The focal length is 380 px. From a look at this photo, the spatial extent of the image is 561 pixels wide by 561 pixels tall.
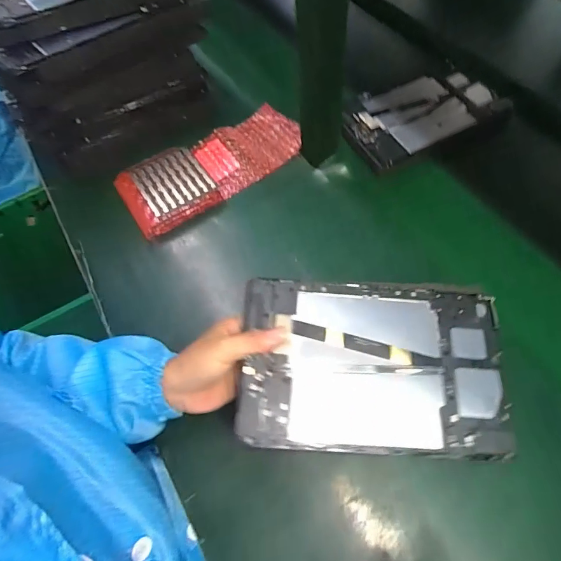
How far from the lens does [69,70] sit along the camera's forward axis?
471 mm

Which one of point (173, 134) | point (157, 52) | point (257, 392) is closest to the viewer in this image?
point (257, 392)

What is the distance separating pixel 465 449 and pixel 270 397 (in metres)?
0.17

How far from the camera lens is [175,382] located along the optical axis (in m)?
0.34

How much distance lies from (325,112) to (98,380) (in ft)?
1.93

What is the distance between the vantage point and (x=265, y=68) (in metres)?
0.66

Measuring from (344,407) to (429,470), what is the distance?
0.406ft

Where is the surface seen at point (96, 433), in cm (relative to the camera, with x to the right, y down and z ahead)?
(-15.9, 13.2, 34.3)

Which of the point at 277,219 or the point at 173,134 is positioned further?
the point at 173,134

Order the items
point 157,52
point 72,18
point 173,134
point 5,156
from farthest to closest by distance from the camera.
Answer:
point 5,156 → point 173,134 → point 157,52 → point 72,18

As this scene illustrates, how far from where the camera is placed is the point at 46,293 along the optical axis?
0.81 m

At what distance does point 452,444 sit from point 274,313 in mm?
189

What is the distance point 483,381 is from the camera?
34.7cm

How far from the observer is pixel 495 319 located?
36.5 centimetres

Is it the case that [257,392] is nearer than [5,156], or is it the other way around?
[257,392]

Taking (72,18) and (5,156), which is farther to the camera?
(5,156)

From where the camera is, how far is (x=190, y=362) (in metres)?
0.34

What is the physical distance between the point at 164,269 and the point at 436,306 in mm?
334

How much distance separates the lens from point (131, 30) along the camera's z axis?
1.552ft

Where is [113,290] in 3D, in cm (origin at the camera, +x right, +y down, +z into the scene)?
(-20.8, 1.3, 48.8)

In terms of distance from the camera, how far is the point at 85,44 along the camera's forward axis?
45.5 cm

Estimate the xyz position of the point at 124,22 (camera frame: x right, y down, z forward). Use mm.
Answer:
(-192, -319, 471)

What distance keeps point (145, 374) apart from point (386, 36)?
2.391 feet
